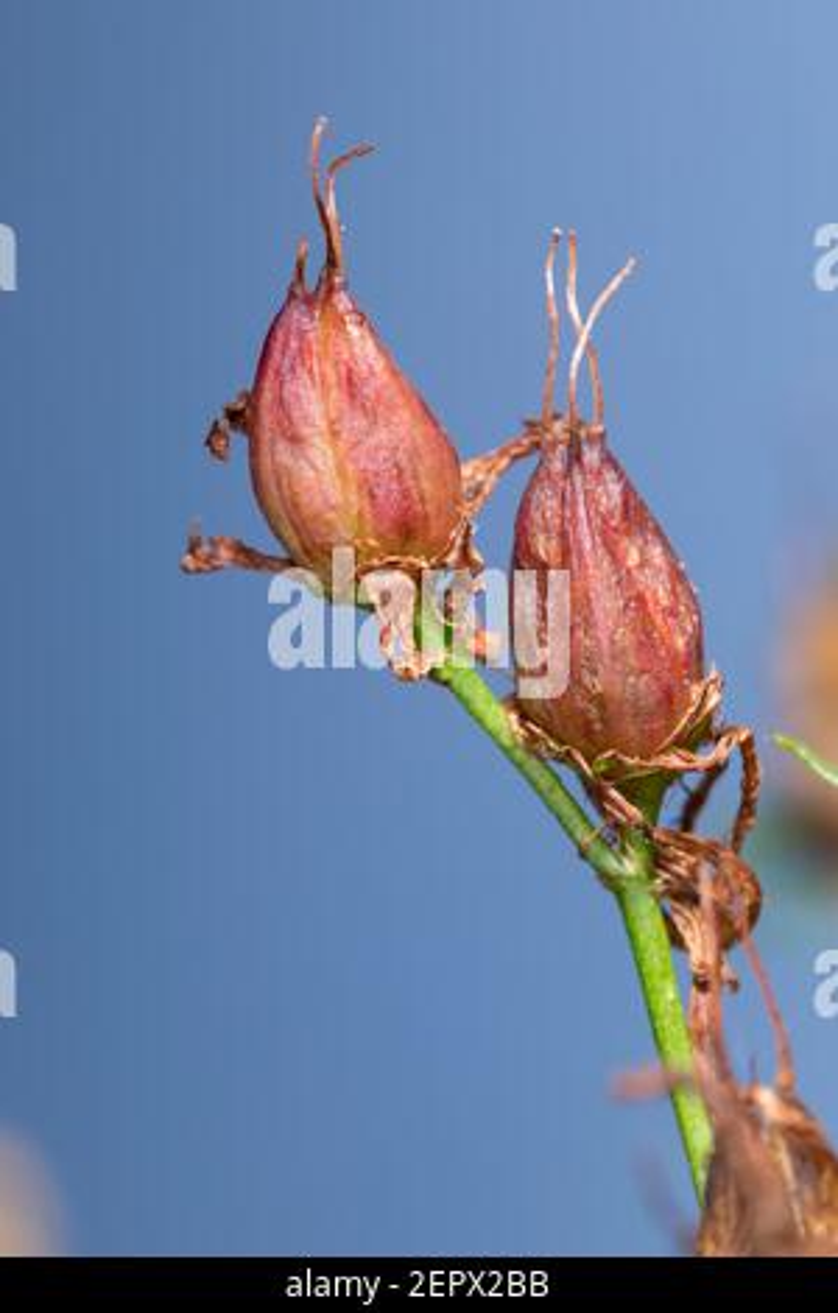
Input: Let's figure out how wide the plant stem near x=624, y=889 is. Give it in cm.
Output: 0.1 centimetres
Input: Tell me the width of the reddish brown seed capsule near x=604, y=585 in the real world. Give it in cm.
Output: 0.4 centimetres
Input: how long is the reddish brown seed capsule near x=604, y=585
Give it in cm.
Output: 1.2 centimetres
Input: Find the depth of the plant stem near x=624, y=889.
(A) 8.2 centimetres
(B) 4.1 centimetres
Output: A
